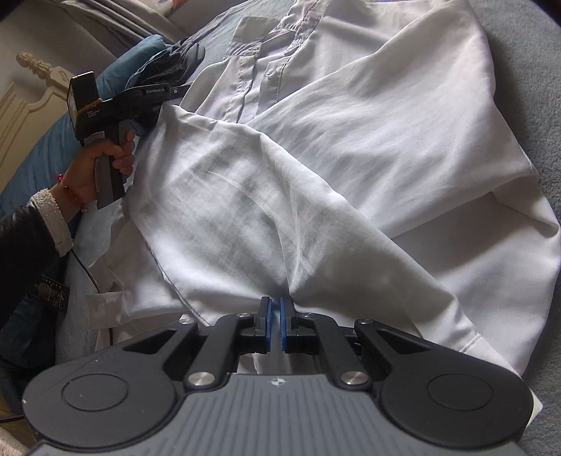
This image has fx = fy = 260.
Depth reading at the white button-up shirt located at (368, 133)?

5.3 inches

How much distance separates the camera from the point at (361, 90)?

5.9 inches

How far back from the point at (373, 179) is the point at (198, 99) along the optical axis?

7.8 inches

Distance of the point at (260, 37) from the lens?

11.3 inches

